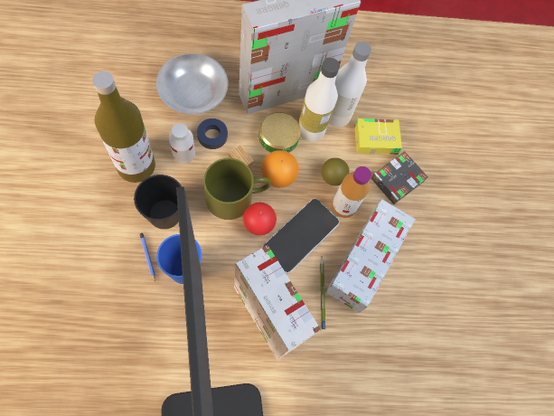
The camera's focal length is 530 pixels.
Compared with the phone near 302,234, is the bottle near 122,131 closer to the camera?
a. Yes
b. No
a. Yes
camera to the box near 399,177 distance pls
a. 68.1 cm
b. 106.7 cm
b. 106.7 cm
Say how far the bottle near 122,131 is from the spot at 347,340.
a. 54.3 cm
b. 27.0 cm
a. 54.3 cm
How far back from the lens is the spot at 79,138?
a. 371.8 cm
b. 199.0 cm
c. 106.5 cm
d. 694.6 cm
c. 106.5 cm
